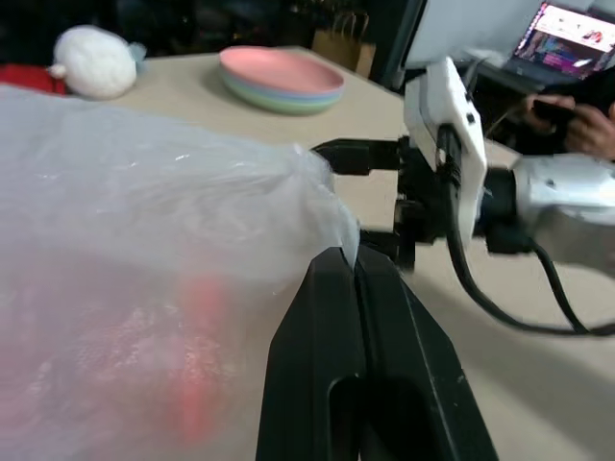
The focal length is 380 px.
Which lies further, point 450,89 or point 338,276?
point 450,89

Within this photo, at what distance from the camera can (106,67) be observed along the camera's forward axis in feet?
1.398

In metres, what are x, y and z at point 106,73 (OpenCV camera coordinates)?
(-0.225, -0.179, 0.428)

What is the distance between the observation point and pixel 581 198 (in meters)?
0.212

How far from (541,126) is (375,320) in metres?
0.963

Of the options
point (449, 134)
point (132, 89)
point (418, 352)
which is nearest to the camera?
point (418, 352)

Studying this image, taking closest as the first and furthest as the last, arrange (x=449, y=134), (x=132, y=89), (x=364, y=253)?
1. (x=364, y=253)
2. (x=449, y=134)
3. (x=132, y=89)

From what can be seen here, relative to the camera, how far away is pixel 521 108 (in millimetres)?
855

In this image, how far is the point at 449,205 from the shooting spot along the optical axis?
17.0 centimetres

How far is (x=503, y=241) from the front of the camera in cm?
20.8

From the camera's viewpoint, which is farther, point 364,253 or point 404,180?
point 404,180

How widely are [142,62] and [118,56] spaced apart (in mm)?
64

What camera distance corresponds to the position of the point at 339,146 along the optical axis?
21.6 centimetres

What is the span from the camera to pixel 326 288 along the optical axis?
70 millimetres

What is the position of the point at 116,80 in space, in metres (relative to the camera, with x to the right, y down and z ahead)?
(-0.219, -0.176, 0.439)

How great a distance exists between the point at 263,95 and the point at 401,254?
364mm

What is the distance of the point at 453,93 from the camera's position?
161mm

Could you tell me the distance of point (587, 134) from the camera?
752mm

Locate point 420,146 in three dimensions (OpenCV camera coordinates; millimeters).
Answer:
(53, -39, 174)

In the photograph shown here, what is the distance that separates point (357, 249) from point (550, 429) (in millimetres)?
250

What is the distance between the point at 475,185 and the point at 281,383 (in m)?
0.141

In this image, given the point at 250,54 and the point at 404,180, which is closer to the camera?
the point at 404,180
